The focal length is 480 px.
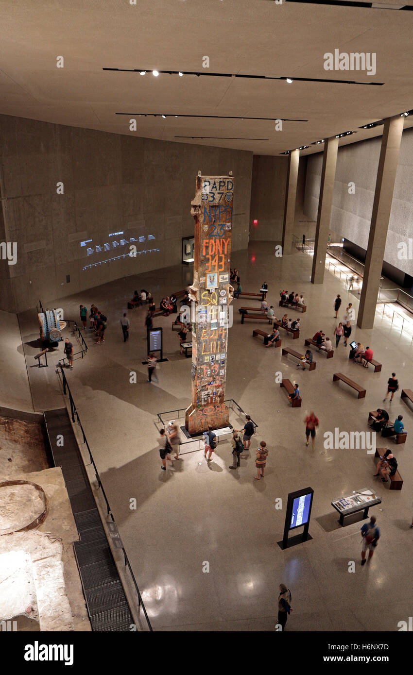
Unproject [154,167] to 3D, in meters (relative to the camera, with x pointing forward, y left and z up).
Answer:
(28.09, 3.04, 9.99)

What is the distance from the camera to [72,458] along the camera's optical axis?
11883 millimetres

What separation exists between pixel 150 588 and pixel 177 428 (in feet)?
13.4

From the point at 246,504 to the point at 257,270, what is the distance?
72.9ft

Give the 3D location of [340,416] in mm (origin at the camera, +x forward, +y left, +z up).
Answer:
(13953, -3924, -2320)

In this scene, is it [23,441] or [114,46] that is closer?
[114,46]

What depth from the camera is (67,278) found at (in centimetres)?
2355

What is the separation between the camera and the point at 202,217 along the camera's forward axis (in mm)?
11062

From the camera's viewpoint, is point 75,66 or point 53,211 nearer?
point 75,66

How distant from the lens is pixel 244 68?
9672mm

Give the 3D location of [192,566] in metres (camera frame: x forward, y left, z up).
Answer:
(8.86, 0.26, -4.26)

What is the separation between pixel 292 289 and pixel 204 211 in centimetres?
1626

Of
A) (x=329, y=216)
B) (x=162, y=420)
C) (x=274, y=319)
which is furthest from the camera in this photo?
(x=329, y=216)

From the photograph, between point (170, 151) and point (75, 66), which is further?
point (170, 151)

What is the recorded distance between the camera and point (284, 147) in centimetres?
3172

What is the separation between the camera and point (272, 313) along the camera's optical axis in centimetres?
2102

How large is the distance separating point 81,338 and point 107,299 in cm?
566

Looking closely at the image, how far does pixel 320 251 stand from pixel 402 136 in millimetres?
6891

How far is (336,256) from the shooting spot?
34.4 metres

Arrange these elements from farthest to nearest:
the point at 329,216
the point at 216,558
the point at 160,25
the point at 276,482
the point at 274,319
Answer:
1. the point at 329,216
2. the point at 274,319
3. the point at 276,482
4. the point at 216,558
5. the point at 160,25

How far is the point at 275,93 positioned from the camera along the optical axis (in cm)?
1243

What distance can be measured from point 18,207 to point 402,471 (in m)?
17.1

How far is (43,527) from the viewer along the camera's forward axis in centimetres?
908
